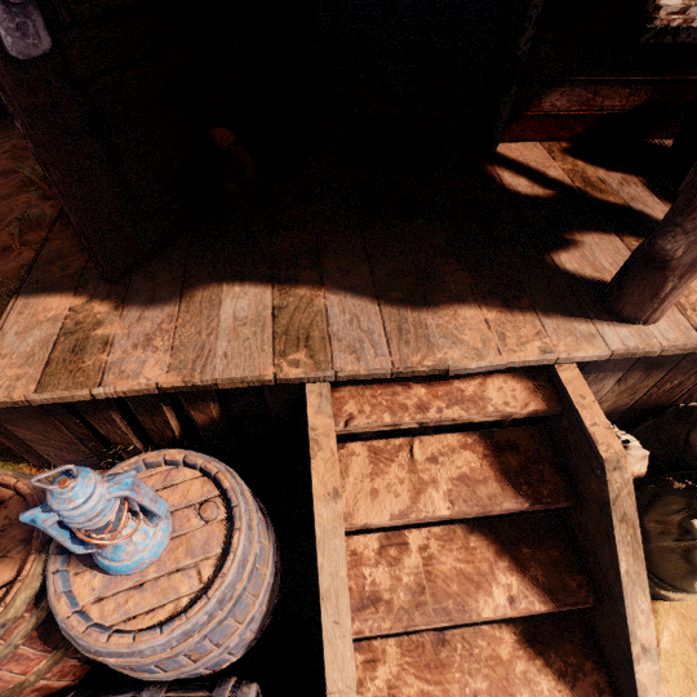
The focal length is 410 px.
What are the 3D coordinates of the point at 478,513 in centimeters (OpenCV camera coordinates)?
(55, 70, 174)

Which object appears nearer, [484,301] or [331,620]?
[331,620]

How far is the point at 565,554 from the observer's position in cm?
182

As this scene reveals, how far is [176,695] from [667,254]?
2.50m

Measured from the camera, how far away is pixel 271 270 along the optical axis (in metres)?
2.13

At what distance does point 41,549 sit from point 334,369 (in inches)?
45.5

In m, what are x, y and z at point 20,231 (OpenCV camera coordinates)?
(-2.99, -1.06, 3.75)

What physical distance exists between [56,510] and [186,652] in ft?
2.06

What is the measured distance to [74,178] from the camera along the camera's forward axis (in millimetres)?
1676

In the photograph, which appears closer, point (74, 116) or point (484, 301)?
point (74, 116)

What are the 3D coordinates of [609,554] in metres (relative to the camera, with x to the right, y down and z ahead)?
(1.03, 0.81, 1.63)

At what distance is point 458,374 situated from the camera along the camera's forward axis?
6.42 feet

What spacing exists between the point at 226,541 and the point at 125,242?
150 centimetres

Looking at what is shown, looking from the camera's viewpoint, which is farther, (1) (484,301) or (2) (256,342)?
(1) (484,301)

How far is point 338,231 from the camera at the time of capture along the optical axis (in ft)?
7.80

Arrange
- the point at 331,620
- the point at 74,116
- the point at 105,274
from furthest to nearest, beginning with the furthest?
the point at 105,274, the point at 74,116, the point at 331,620

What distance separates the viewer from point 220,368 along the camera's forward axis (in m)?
1.74

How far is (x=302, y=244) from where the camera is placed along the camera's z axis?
2281 mm

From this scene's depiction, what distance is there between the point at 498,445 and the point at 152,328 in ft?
5.52

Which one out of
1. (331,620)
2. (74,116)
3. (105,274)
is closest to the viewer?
(331,620)

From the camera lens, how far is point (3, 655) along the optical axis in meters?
1.18

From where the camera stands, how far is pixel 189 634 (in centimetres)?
117

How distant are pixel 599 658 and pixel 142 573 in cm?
185
